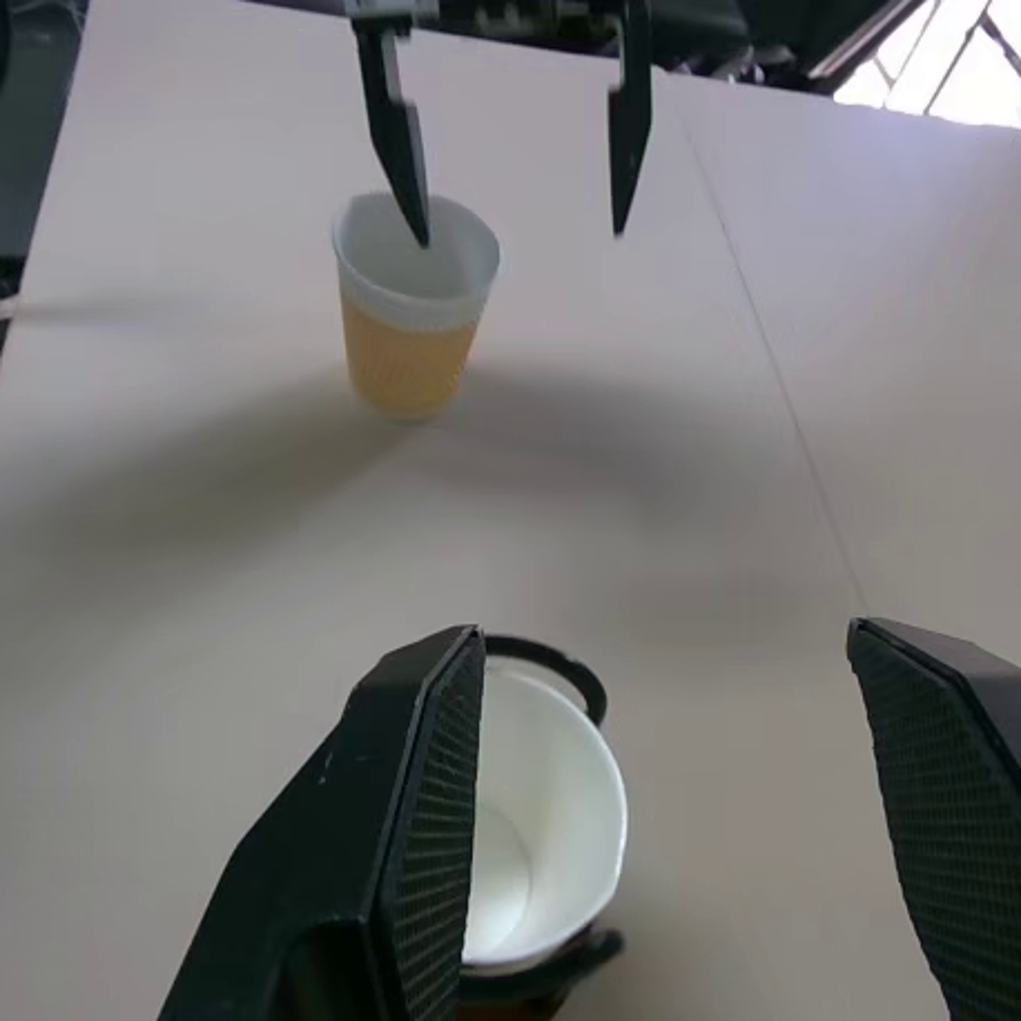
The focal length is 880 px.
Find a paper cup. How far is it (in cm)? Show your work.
Pixel: (413, 302)
Edge pixels: (342, 305), (484, 305)
Apparent size = 484 − 342 = 142 px
Actual size ≈ 5.9 cm
Depth = focal length × actual size / apparent size = 880 × 5.9 / 142 = 36.6 cm
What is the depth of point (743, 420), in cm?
47.5
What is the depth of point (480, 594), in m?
0.375
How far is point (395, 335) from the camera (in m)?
0.366
